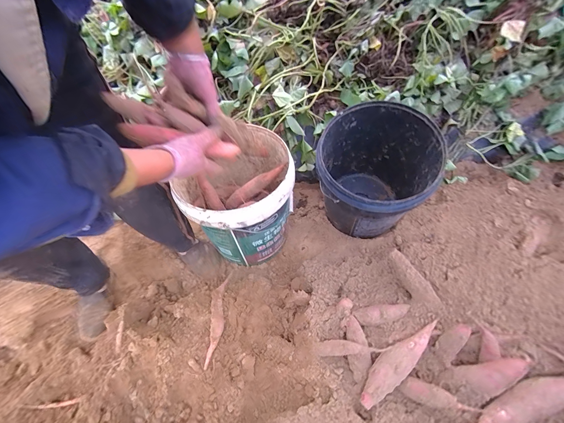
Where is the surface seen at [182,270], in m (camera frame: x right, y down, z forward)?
(-0.328, 0.194, 0.840)

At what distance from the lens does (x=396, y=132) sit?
757 mm

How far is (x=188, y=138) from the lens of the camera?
417 millimetres

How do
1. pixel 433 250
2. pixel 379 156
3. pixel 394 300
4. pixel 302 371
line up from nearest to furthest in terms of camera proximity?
pixel 302 371, pixel 394 300, pixel 433 250, pixel 379 156

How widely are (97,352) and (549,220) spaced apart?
141.0 cm

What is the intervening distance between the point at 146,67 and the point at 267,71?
41.9 centimetres

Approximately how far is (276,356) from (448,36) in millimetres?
1120

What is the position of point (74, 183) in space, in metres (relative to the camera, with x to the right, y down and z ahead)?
(-0.221, -0.030, 0.273)

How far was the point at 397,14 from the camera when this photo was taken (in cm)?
86.4

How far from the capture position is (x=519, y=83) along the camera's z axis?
0.784 m

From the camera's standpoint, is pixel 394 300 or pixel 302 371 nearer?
pixel 302 371

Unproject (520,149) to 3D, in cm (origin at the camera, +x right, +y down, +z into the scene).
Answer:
(84.2, -21.7, 90.6)

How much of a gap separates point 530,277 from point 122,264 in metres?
1.217

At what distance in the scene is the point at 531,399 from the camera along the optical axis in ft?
1.616

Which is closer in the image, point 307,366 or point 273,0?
point 307,366

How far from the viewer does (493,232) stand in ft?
2.635

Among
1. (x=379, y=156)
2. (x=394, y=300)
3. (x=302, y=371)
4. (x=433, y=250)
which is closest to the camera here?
(x=302, y=371)

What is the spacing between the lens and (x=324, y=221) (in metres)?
0.921

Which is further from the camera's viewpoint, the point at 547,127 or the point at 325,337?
the point at 547,127

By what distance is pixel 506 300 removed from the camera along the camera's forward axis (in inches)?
25.01

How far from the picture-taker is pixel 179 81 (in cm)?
46.4

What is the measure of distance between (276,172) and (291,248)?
0.304 metres

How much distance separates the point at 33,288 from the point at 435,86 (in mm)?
1481
